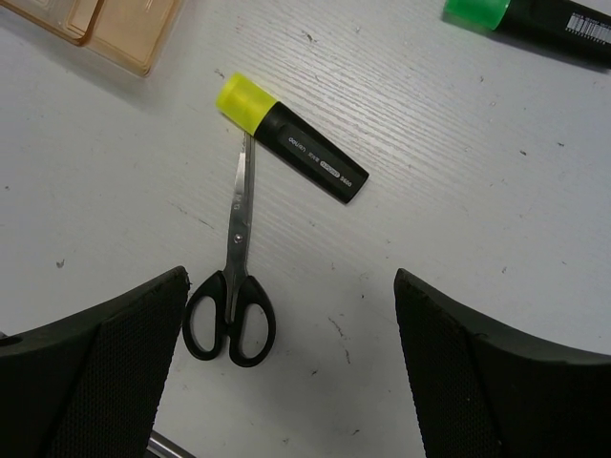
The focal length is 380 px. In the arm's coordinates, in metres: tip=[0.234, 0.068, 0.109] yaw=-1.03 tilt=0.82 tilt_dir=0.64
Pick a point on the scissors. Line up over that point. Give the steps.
Scissors: pixel (232, 288)
Where the gripper would land: (312, 248)
Offset right in the image ≈ -0.054 m
Offset up in the image ≈ -0.028 m
Image right, in the arm's axes = (cos(yaw), sin(yaw)) = (cos(-1.03), sin(-1.03)) = (0.515, -0.857)
Image up, in the arm's axes = (-sin(yaw), cos(yaw)) = (0.857, 0.515)
Move = offset right · image right + offset up · image up = -0.054 · (0.515, -0.857) + (-0.028) · (0.857, 0.515) = (-0.052, 0.032) m
Goal = tip + move = (0.234, 0.068) + (-0.052, 0.032) = (0.182, 0.100) m
Length of the move = √((-0.052)² + 0.032²) = 0.061 m
Lined up before the move (within 0.02 m)? 0.061 ≥ 0.02, so no
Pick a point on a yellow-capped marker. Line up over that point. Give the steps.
Yellow-capped marker: pixel (263, 116)
Where the gripper would land: (312, 248)
Offset right in the image ≈ -0.029 m
Offset up in the image ≈ 0.083 m
Image right, in the arm's axes = (cos(yaw), sin(yaw)) = (cos(-1.03), sin(-1.03)) = (0.515, -0.857)
Image up, in the arm's axes = (-sin(yaw), cos(yaw)) = (0.857, 0.515)
Move = offset right · image right + offset up · image up = -0.029 · (0.515, -0.857) + 0.083 · (0.857, 0.515) = (0.056, 0.068) m
Goal = tip + move = (0.234, 0.068) + (0.056, 0.068) = (0.290, 0.136) m
Length of the move = √(0.056² + 0.068²) = 0.088 m
Lined up before the move (within 0.02 m)? 0.088 ≥ 0.02, so no
